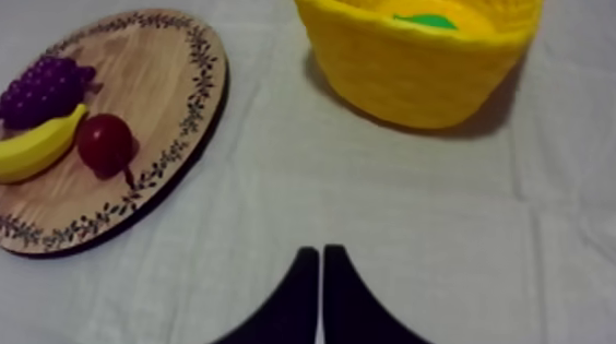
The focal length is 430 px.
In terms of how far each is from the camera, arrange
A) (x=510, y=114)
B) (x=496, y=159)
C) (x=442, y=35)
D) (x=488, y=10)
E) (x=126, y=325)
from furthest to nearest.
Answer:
(x=488, y=10)
(x=510, y=114)
(x=496, y=159)
(x=126, y=325)
(x=442, y=35)

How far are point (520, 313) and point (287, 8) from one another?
1.201 feet

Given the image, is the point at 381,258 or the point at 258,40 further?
the point at 258,40

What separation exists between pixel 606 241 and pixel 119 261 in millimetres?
355

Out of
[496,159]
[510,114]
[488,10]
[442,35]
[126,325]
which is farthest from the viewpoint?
[488,10]

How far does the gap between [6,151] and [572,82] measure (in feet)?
1.731

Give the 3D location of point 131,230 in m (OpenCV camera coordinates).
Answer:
(-0.132, 0.044, 0.296)

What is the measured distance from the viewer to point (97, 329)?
25.5 cm

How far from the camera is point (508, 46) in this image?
0.229m

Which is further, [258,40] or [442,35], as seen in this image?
[258,40]

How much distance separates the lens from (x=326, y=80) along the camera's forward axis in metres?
0.362

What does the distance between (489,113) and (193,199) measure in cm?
24.5

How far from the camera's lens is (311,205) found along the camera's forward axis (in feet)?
0.967

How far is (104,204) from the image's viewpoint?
0.302m

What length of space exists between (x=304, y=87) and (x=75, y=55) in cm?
28.1

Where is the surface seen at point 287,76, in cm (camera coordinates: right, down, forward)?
(-1.8, -8.4, 36.9)

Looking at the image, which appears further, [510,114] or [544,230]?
[510,114]

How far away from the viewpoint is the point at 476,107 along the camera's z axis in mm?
297

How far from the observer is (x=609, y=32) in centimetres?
37.8

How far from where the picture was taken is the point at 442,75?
0.257 metres

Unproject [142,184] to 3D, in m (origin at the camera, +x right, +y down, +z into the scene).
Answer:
(-0.126, 0.009, 0.306)

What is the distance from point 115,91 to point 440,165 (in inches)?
12.13

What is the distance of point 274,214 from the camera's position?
29.4 cm
